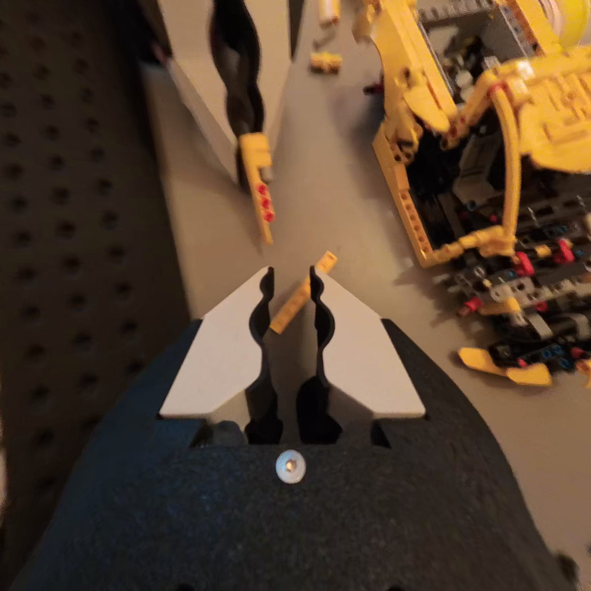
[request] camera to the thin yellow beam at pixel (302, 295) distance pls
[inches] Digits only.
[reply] 6.4
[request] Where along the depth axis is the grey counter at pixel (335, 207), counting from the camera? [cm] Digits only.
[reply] 17.7
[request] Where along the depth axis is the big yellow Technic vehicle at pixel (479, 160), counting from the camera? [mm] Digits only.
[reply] 156
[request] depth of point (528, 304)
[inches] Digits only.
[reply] 5.9
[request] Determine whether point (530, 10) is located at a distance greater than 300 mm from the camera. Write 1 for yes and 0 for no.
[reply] 0
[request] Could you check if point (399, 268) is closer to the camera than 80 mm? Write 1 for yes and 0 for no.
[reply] 0
